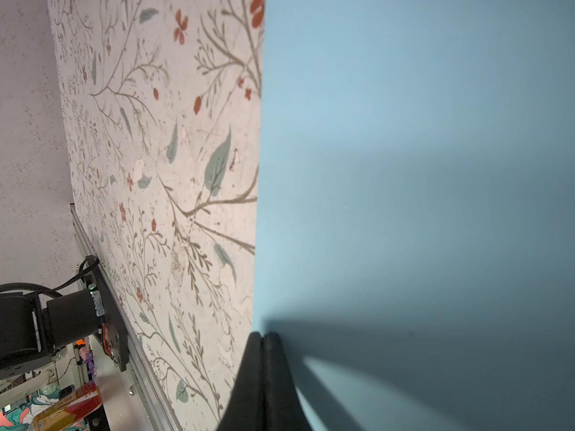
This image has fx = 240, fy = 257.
The distance between the lens and point (295, 18) is 64 millimeters.
The distance of point (109, 279) from point (469, 204) is about 406 millimeters.
The distance separating point (92, 313) and point (295, 18) is roughly 408 millimeters.
Point (224, 398) is at a depth of 135 millimeters.
Straight-line distance, point (224, 398) to point (245, 168): 123 millimeters.
Of point (358, 310) and point (245, 168), nearest the camera position is point (358, 310).
